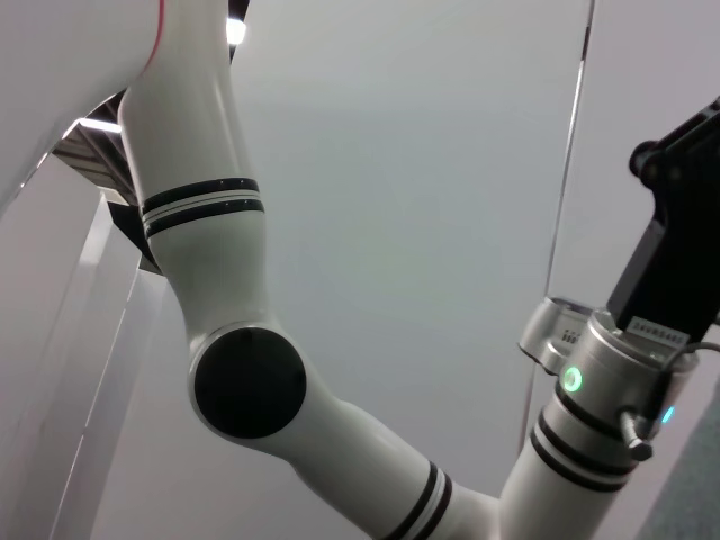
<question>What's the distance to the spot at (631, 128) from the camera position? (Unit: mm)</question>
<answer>The spot at (631, 128) is at a depth of 712 millimetres.</answer>
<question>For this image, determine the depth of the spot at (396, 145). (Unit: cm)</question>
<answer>The spot at (396, 145) appears at a camera distance of 71.5 centimetres.</answer>
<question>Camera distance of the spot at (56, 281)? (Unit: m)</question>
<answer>Relative to the camera, the spot at (56, 281) sits at a depth of 2.110 metres.</answer>
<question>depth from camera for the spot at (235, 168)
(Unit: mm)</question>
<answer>From the lens, the spot at (235, 168) is about 357 millimetres away.</answer>
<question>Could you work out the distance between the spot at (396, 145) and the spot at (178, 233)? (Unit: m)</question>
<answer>Between the spot at (396, 145) and the spot at (178, 233), the distance is 0.404 metres.</answer>
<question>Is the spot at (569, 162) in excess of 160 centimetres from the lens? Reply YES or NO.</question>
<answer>NO</answer>
